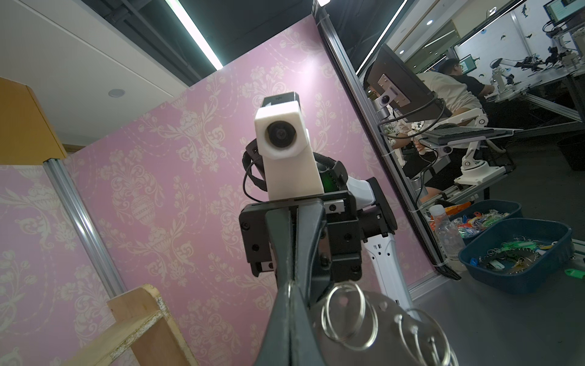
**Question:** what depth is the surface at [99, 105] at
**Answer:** 207.0 cm

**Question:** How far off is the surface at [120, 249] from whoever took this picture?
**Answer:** 71.2 cm

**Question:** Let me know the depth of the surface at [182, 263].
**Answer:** 71.6 cm

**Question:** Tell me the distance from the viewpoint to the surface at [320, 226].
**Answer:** 14.5 cm

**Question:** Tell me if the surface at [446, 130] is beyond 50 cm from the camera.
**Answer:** yes

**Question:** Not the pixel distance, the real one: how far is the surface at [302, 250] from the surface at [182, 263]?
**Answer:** 73.9 cm

